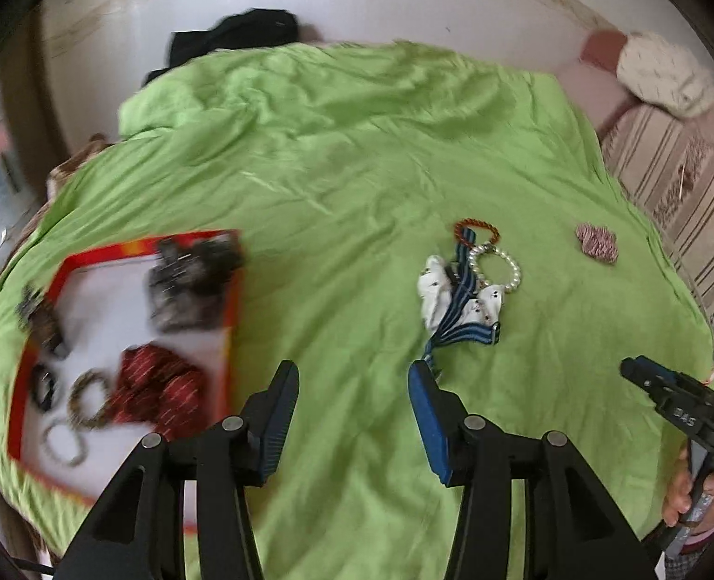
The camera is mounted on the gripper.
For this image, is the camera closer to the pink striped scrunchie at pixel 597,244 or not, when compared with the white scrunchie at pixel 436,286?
No
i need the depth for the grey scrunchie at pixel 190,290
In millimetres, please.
194 mm from the camera.
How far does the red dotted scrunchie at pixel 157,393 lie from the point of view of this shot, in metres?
Depth: 0.155 m.
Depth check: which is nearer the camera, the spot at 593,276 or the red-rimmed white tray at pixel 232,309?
Should be the red-rimmed white tray at pixel 232,309.
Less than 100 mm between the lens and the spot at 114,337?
No
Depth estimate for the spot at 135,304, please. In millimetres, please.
221 mm, roughly.
